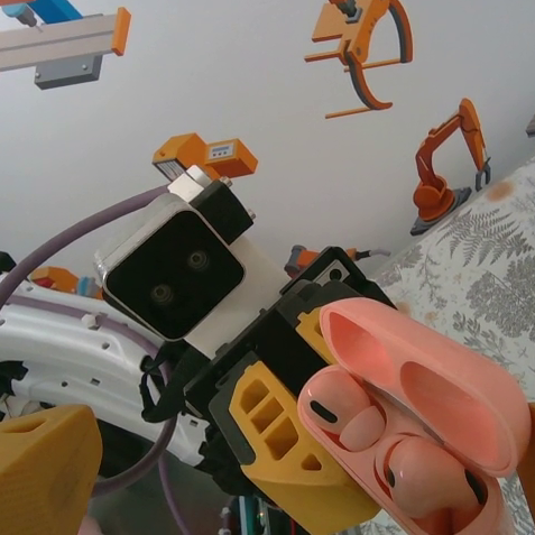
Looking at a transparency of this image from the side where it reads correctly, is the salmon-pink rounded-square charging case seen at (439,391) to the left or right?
right

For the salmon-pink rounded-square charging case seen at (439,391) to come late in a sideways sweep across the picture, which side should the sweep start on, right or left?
left

